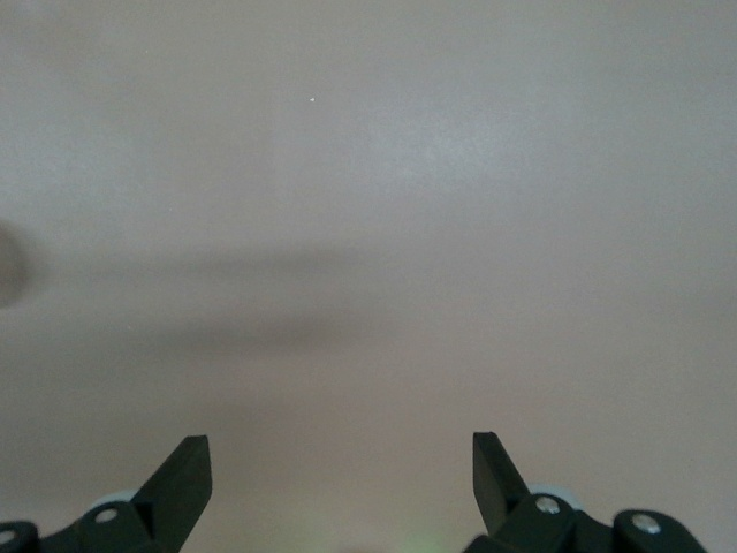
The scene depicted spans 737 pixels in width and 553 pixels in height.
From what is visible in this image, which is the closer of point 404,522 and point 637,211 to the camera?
point 637,211

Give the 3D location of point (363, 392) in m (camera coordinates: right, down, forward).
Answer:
(-0.011, 0.160, 0.626)

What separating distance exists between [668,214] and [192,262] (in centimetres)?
63.6

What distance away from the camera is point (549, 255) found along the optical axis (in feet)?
1.96

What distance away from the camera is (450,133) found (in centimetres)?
56.8

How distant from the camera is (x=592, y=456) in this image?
2.122ft

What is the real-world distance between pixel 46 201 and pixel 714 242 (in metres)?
0.89

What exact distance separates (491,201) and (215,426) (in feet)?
1.62

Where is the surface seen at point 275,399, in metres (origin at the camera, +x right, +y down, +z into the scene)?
(-0.135, 0.170, 0.626)

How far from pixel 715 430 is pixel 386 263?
539 mm

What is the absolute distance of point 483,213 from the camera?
586 mm

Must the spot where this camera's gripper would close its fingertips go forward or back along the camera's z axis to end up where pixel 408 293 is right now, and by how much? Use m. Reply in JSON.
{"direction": "forward", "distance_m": 0.440}

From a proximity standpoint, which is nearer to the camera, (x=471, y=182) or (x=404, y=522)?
(x=471, y=182)

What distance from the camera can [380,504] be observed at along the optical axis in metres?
0.66

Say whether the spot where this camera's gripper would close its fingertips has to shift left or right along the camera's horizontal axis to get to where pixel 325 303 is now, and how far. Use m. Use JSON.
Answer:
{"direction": "left", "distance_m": 0.052}

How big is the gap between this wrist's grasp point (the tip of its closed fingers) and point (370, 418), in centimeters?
48.9

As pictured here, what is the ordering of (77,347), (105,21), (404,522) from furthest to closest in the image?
(404,522)
(77,347)
(105,21)

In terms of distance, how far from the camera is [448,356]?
619mm

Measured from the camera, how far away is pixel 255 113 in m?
0.56

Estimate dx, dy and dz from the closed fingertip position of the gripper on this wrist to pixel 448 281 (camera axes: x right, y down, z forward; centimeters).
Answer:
(11.5, -5.5, 43.8)

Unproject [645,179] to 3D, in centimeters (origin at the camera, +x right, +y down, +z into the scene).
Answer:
(35.9, -13.0, 57.9)

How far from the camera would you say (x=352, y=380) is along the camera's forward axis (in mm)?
623

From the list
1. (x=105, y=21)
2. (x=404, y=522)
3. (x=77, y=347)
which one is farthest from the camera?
(x=404, y=522)

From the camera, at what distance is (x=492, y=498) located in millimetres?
126

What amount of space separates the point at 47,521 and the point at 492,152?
32.46 inches

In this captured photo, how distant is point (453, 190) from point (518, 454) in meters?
0.39
